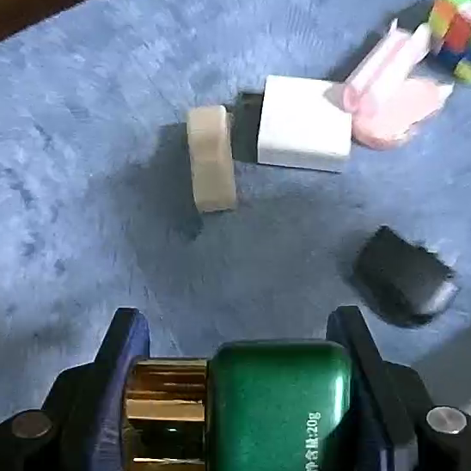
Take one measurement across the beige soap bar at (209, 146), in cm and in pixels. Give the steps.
Actual size ≈ 6.4 cm
Edges: (206, 106), (216, 212)
Size in the image = √((216 - 206)² + (212 - 106)²) = 106 px
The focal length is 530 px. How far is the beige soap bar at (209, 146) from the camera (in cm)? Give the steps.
Depth = focal length × actual size / size in the image = 530 × 6.4 / 106 = 32.0 cm
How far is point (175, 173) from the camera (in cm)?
33.3
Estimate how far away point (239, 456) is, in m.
0.083
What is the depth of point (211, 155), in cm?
30.1
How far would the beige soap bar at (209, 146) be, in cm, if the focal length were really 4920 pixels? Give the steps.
Depth = focal length × actual size / size in the image = 4920 × 6.4 / 106 = 297.1 cm
